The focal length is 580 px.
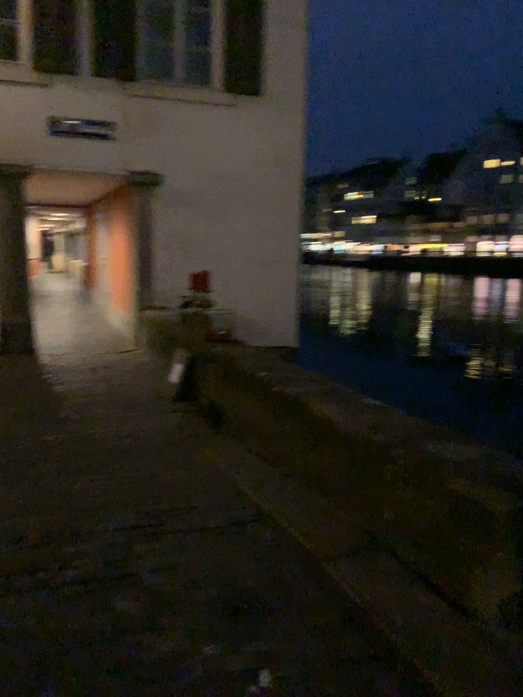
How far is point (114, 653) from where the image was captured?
1929mm

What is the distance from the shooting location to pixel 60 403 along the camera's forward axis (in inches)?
196

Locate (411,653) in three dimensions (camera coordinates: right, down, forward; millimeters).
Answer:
(513, 1063, 1956)

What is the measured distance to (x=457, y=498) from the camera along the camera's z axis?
2.20 meters

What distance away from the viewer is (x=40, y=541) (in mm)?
2662

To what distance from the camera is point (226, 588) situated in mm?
2385

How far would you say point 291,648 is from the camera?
6.65 feet

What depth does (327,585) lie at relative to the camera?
2414 millimetres

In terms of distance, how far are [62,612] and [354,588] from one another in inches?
44.5

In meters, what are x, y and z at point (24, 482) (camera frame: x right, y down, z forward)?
(-1.36, 0.81, 3.32)

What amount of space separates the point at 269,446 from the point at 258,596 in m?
1.60

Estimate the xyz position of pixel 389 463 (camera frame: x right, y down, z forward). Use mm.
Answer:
(588, 556, 2621)

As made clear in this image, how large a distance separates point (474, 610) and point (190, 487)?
1.78m

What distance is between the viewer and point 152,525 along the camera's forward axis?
9.51ft

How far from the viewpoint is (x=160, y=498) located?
324 cm

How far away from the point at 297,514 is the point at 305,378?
107cm

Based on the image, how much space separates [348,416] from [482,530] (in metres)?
1.06
